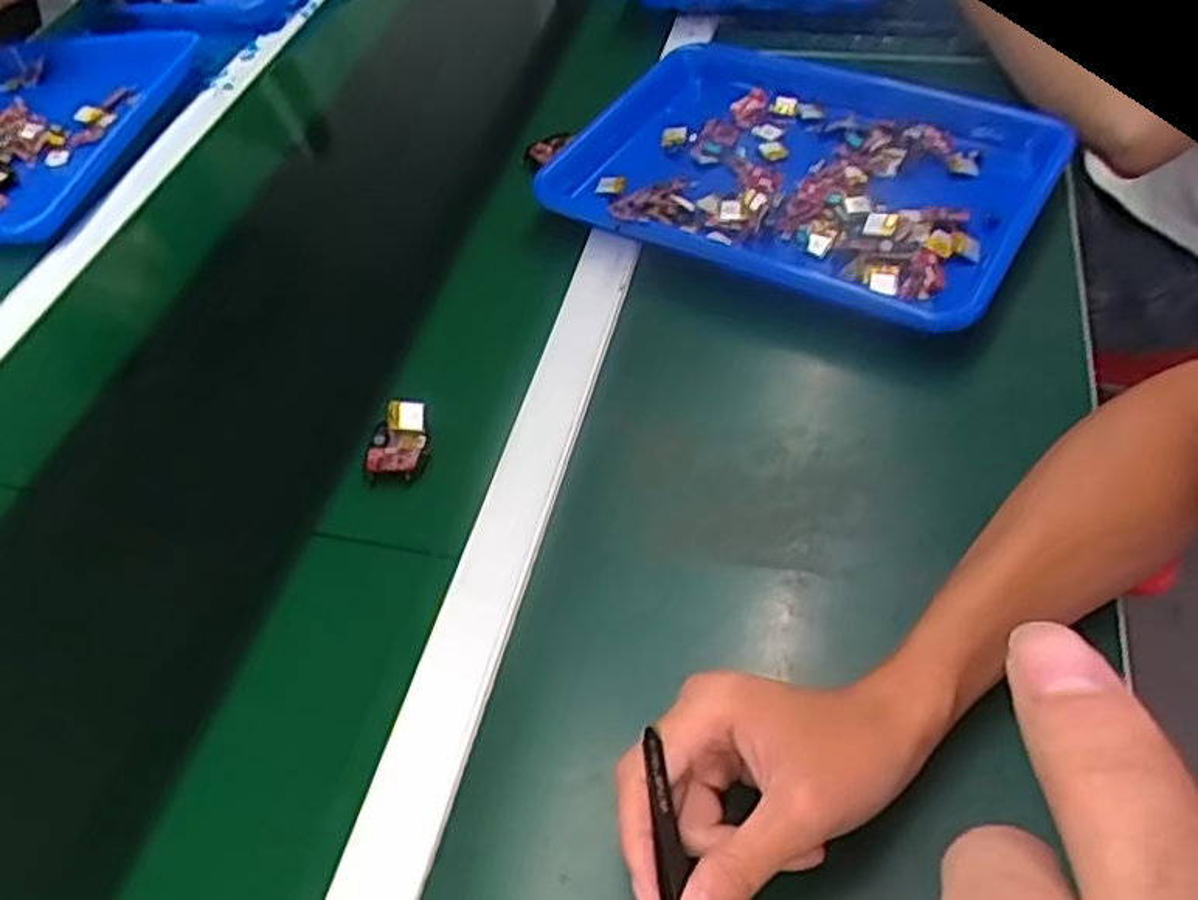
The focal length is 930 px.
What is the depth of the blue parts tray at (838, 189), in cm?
70.5
